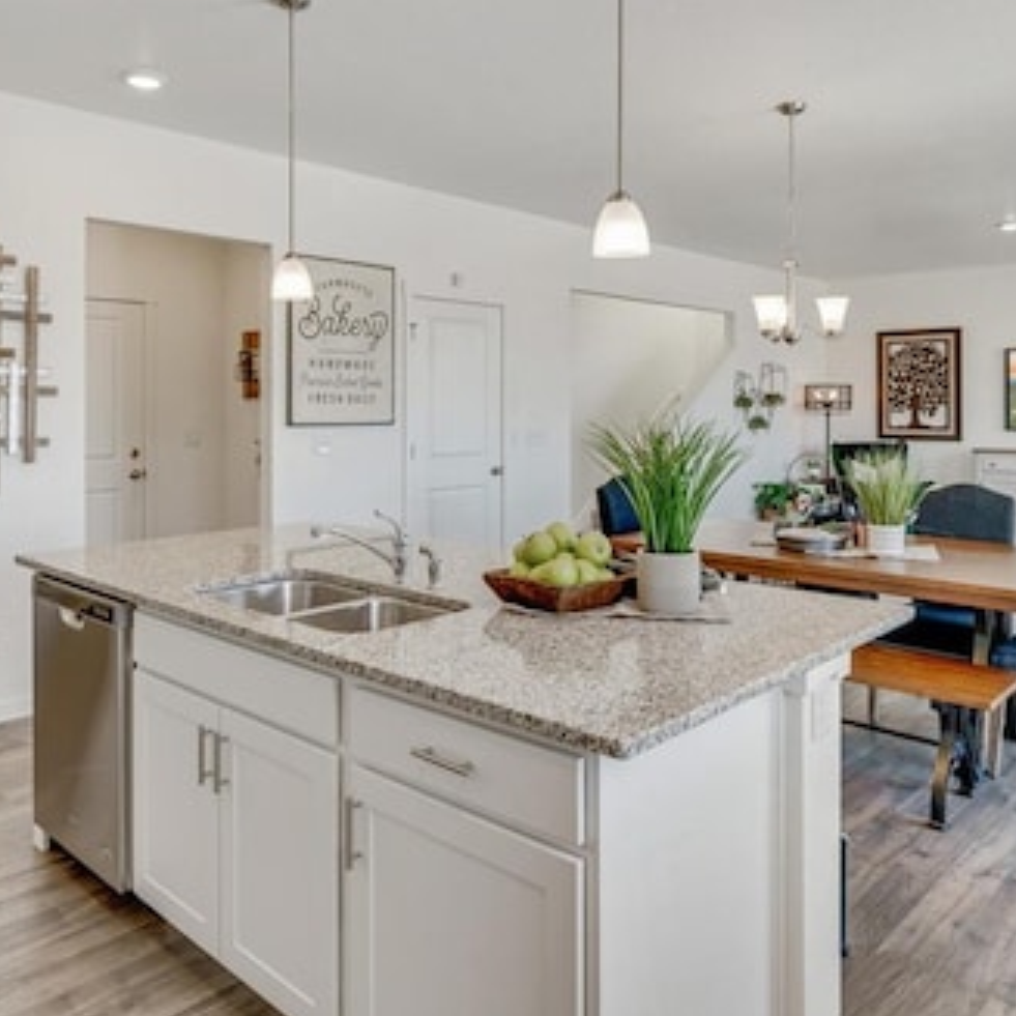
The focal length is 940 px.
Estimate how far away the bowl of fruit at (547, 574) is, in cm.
210.5
